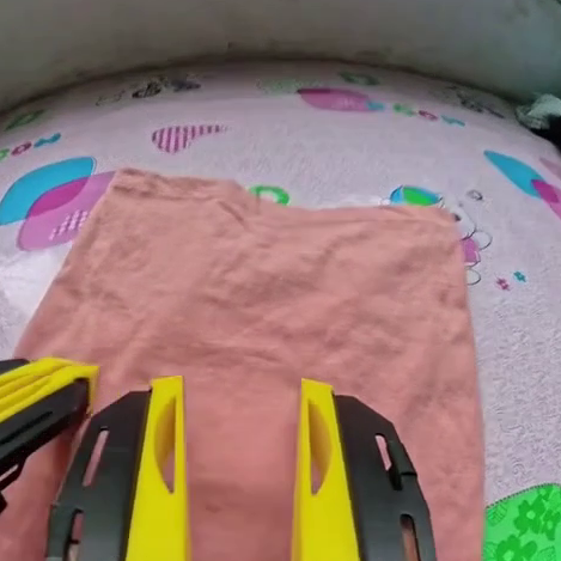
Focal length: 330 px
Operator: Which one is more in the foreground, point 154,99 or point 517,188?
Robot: Point 517,188 is closer.
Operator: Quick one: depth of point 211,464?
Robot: Depth: 17.6 cm.
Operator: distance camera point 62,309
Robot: 24.1 cm, roughly.
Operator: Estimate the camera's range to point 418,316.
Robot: Maybe 26.1 cm.
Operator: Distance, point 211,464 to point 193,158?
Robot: Straight line: 37.3 cm.
